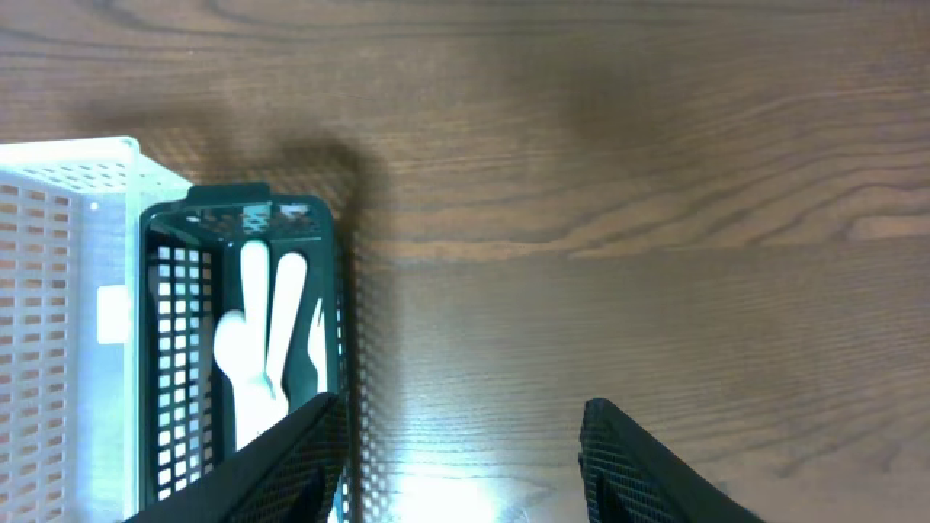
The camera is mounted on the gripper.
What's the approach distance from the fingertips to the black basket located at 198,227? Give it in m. 0.237 metres forward.
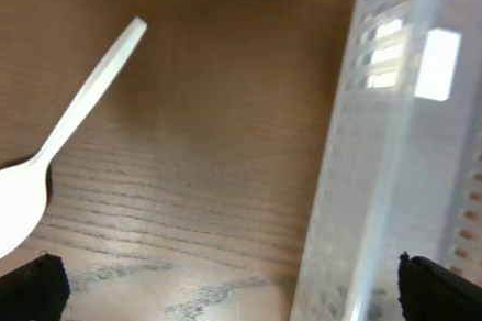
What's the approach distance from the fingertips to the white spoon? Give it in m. 0.101 metres forward.
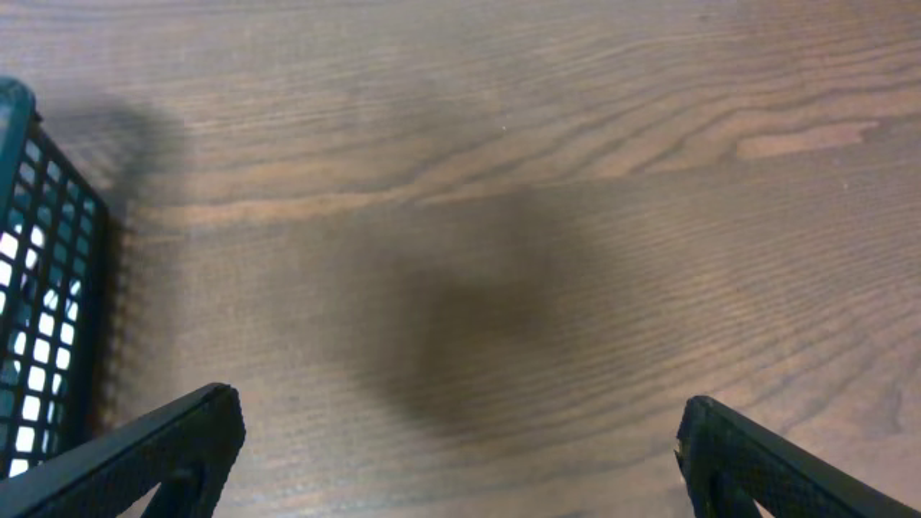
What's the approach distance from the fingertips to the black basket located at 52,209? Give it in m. 0.134 metres forward.
